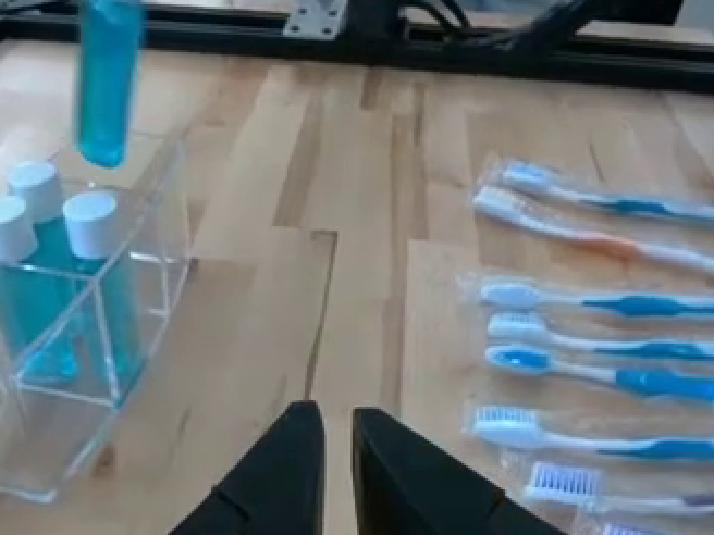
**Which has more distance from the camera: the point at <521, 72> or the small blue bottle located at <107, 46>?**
the point at <521, 72>

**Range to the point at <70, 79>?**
approximately 0.627 m

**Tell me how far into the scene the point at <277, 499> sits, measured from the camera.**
approximately 0.072 m

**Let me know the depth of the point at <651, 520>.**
approximately 0.307 m

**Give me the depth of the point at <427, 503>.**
approximately 0.073 m

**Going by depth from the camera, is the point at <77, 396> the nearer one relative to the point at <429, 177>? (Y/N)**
Y

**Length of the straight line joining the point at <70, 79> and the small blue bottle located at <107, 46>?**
approximately 0.378 m

